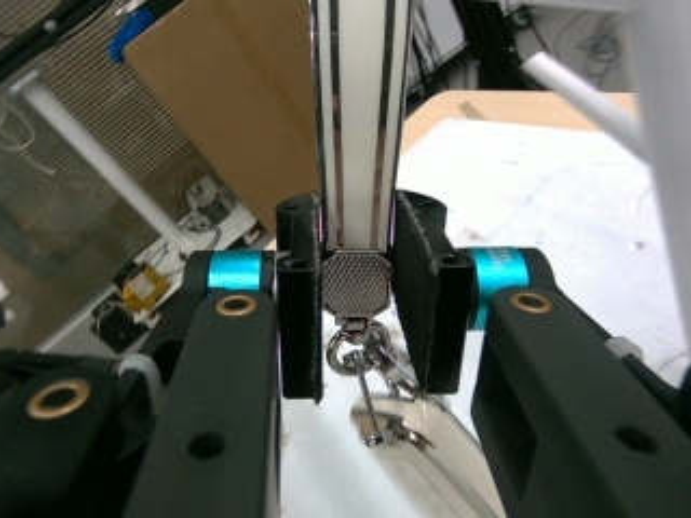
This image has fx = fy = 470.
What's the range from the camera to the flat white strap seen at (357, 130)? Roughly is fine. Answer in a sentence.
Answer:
The flat white strap seen at (357, 130) is at a depth of 4 inches.
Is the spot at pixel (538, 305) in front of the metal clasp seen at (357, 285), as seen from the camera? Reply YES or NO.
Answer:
YES
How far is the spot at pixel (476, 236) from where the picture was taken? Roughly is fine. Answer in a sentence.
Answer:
The camera sees the spot at pixel (476, 236) at a depth of 14 inches.
